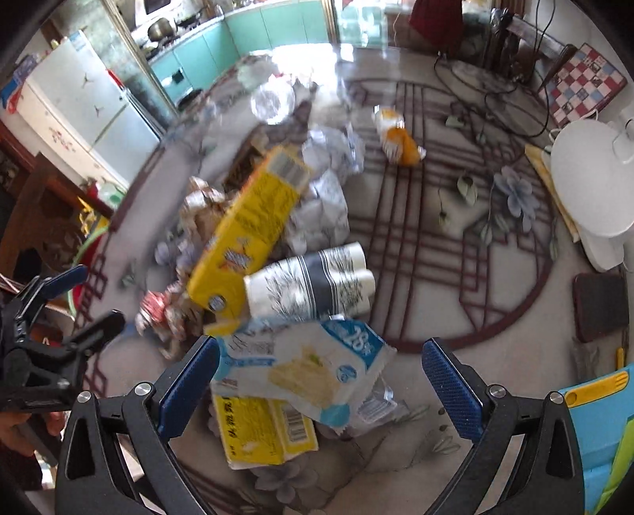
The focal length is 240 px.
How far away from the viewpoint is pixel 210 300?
7.15 inches

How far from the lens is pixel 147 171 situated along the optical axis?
35.2cm

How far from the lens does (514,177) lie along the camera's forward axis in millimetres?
224

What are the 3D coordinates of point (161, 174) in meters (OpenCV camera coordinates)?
(-0.268, -0.160, 0.335)

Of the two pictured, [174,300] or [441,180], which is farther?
[441,180]

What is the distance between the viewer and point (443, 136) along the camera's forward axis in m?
0.261

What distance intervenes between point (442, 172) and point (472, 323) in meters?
0.171

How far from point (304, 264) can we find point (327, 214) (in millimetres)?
46

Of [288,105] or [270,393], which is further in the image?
[288,105]

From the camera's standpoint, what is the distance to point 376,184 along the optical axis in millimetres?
249

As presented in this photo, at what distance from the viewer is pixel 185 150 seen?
13.53 inches

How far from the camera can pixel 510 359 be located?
16.4 cm

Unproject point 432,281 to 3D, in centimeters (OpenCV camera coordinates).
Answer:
(10.4, 1.3, 20.4)

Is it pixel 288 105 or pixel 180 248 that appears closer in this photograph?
pixel 180 248

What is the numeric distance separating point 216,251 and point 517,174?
0.361m

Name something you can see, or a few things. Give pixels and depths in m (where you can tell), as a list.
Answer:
- orange snack bag (400, 142): 0.229 m
- yellow carton (249, 233): 0.188 m
- flat yellow packet (265, 431)
- checkered cushion (583, 83)

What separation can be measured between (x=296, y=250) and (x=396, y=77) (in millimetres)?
388

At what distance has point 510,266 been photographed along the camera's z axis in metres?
0.192
